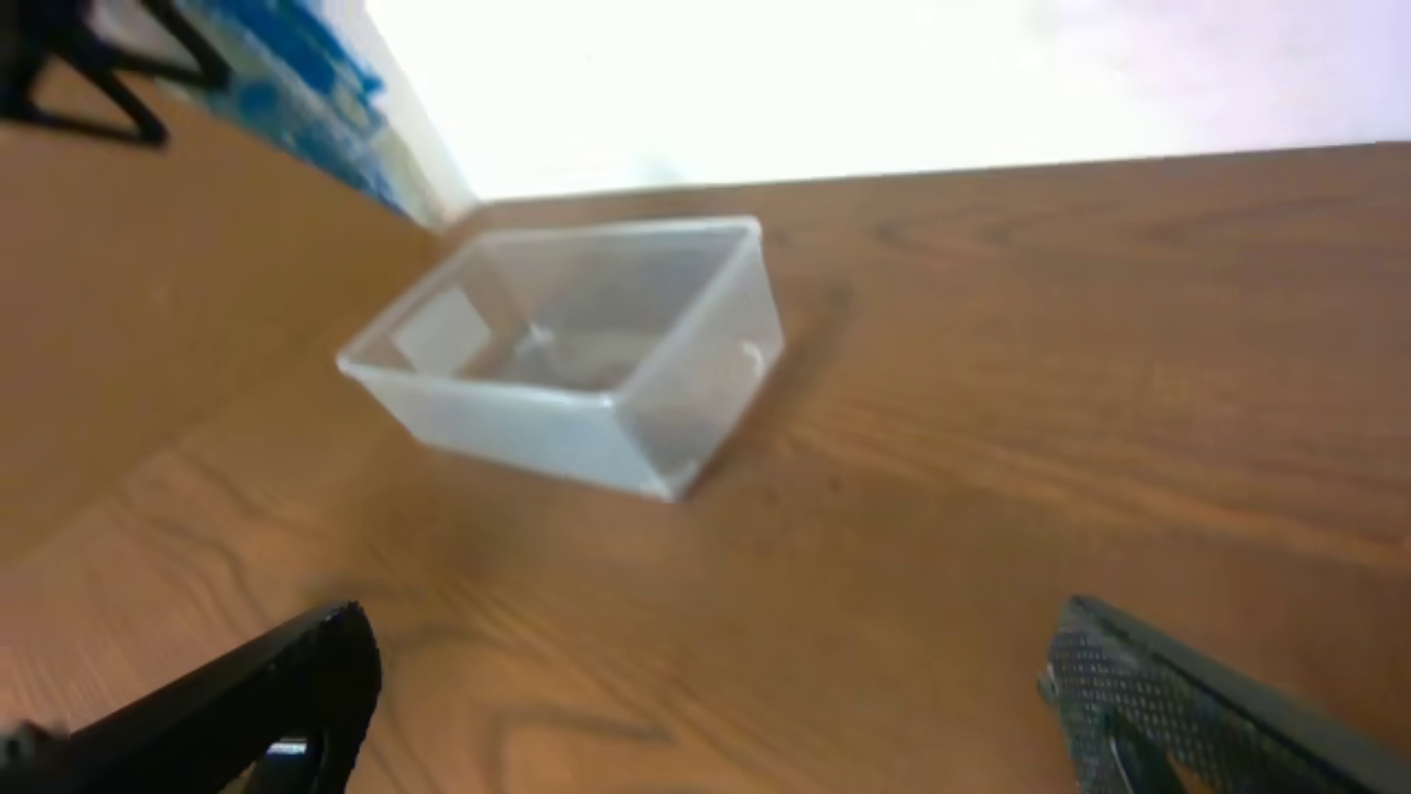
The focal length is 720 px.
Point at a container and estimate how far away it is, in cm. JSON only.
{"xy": [569, 356], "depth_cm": 63.6}
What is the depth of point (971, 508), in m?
0.363
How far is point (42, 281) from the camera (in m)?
0.729
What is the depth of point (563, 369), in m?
0.623
